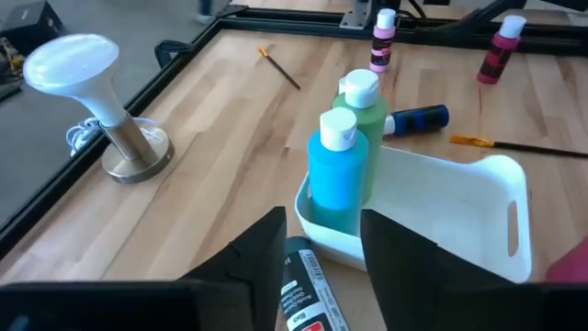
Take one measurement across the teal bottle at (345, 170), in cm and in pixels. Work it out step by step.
Physical size ≈ 4.7 cm
Edge pixels: (308, 166), (365, 173)
Apparent size = √((365 - 308)² + (173 - 166)²) = 57 px
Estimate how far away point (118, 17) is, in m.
2.77
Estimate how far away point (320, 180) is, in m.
0.25
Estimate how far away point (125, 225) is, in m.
0.37
